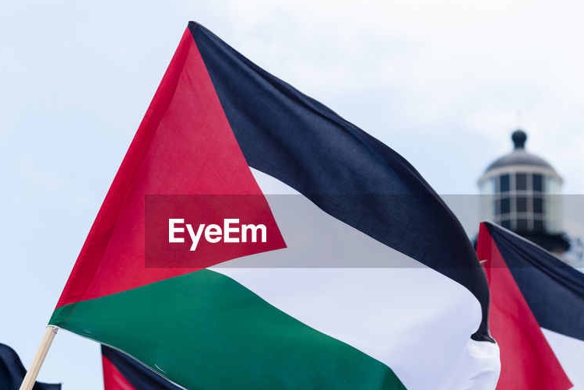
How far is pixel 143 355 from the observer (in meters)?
4.13

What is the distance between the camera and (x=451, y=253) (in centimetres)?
474

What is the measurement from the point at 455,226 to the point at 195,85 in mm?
1194

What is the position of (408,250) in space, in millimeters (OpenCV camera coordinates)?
(466, 221, 4694)

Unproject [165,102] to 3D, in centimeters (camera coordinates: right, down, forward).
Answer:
(-49, -36, 453)

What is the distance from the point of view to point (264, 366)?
14.2 feet

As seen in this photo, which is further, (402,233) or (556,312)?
(556,312)

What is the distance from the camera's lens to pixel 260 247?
452 cm

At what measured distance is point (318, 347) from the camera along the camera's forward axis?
4.45 meters

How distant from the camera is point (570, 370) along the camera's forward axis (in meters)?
7.23

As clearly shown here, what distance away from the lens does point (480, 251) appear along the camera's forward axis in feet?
23.7

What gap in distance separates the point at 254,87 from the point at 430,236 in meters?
0.92

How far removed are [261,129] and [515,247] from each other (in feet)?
9.99

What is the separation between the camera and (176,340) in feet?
13.8

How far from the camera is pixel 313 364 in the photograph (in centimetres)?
440

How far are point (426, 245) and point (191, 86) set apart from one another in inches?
44.4

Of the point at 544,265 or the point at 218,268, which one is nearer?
the point at 218,268

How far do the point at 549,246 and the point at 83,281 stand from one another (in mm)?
23227

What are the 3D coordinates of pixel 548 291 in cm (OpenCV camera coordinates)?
(160, 60, 729)

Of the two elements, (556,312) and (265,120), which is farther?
(556,312)

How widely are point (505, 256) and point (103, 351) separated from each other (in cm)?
251
